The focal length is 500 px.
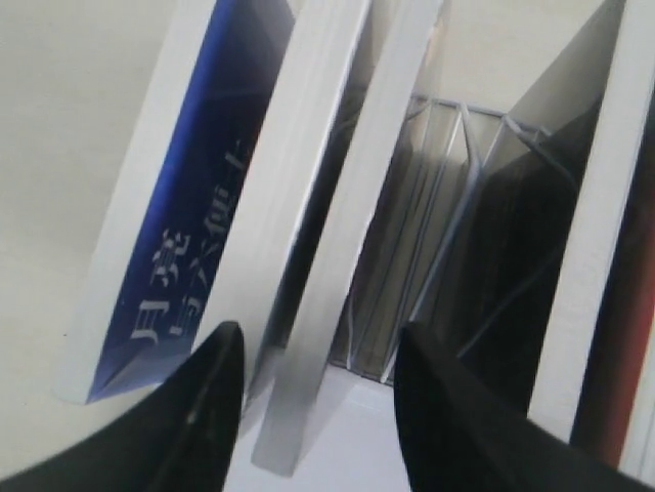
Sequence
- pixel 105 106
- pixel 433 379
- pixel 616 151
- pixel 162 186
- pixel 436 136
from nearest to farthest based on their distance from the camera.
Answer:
pixel 433 379, pixel 616 151, pixel 162 186, pixel 436 136, pixel 105 106

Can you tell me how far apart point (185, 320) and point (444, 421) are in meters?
0.115

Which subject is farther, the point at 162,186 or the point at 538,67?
the point at 538,67

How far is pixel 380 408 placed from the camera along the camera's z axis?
0.317m

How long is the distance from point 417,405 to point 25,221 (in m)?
0.359

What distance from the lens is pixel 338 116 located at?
129mm

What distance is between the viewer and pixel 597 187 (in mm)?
116

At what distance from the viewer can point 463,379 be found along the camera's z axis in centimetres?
9.1

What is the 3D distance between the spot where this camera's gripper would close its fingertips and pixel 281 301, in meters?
0.018

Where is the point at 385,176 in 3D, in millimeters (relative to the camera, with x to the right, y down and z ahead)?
(14, -12, 123)

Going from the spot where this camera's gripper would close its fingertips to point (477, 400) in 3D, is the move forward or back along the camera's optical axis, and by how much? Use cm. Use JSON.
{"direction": "back", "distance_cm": 3.6}

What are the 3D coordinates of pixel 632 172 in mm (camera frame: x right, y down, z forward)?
(71, -12, 117)

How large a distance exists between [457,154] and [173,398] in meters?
0.288

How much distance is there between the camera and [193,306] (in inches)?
7.03

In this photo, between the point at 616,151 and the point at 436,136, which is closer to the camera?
the point at 616,151

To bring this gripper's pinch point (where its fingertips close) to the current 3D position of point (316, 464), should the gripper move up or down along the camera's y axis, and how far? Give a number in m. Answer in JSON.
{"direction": "down", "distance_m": 0.120}

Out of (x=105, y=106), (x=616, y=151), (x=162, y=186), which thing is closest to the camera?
(x=616, y=151)

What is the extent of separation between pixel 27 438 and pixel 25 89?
25.1 centimetres

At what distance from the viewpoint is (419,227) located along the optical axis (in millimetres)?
332

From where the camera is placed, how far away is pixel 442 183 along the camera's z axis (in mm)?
335

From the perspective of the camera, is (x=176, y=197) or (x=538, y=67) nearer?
(x=176, y=197)

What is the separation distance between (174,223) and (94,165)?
252 millimetres

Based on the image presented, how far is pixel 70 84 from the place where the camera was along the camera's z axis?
38.1cm

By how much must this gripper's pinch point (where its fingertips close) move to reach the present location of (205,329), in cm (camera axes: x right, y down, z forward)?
(-2.9, -0.6, 0.4)

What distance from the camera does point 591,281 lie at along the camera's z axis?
0.114 meters

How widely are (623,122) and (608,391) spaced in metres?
0.063

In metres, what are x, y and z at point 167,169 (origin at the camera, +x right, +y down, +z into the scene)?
(-0.045, -0.015, 0.143)
